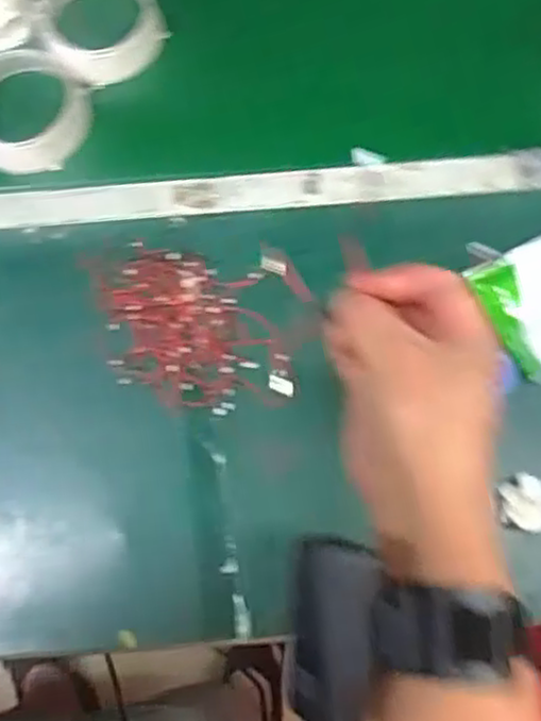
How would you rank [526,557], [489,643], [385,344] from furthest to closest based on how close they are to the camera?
[526,557]
[385,344]
[489,643]

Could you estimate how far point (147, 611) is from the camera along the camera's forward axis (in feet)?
2.250

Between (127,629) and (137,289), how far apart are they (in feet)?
0.994

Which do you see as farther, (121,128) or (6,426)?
(121,128)

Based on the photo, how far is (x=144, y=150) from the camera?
36.86 inches

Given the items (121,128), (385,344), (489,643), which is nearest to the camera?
(489,643)

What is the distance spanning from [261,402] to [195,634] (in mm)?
206

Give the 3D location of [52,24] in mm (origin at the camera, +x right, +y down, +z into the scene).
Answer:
(-235, -361, 762)

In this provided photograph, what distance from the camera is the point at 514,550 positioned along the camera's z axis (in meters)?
0.701

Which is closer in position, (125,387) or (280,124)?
(125,387)

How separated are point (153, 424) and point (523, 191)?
0.444m

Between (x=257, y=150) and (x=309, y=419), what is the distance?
0.399 m

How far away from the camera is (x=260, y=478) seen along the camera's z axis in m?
0.724

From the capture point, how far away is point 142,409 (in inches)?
28.48

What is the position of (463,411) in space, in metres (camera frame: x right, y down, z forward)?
(0.082, 0.020, 0.339)

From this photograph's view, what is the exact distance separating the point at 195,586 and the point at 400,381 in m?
0.409

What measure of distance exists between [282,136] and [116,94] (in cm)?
21.6

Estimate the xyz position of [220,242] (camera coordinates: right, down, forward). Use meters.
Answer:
(-0.051, -0.120, 0.755)

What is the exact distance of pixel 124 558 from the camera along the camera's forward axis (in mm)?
705

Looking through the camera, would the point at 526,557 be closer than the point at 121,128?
Yes

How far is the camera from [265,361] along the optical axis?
73.2cm

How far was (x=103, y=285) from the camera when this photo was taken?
0.729 m

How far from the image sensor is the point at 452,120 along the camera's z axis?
938 mm
